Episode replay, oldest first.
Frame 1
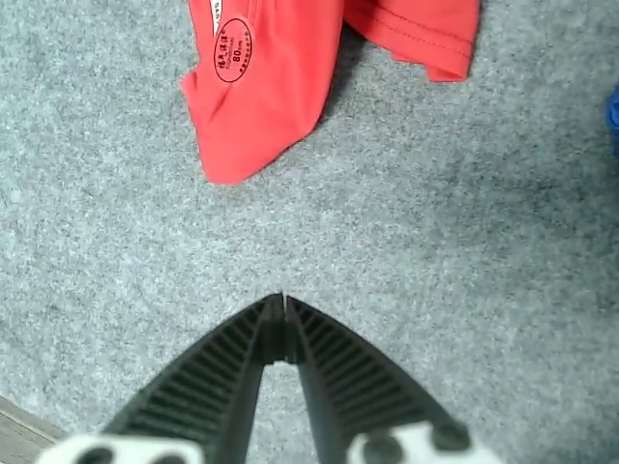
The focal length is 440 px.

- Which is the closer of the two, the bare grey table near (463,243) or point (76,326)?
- The bare grey table near (463,243).
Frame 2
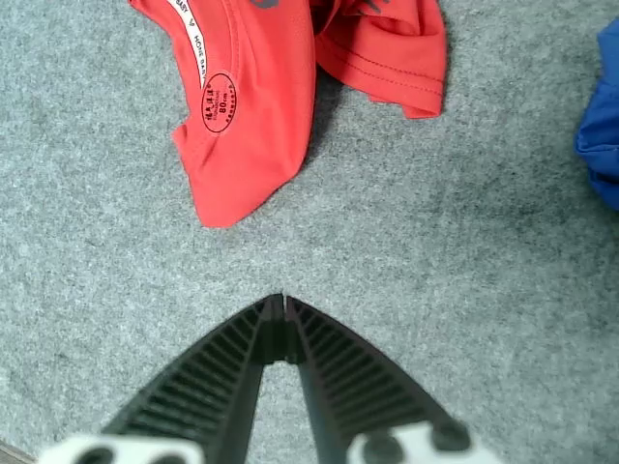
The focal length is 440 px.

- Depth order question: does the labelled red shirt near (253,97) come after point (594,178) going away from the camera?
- Yes.
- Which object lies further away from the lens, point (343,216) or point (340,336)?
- Point (343,216).
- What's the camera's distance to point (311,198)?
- About 25.6 cm.
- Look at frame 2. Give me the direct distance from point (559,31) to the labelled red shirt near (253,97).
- About 16.3 cm.
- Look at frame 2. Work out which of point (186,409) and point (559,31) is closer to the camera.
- Point (186,409).
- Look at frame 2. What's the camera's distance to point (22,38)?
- About 31.1 cm.
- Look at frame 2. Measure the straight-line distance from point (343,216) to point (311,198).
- About 2.2 cm.
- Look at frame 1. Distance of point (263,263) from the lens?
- About 25.7 cm.
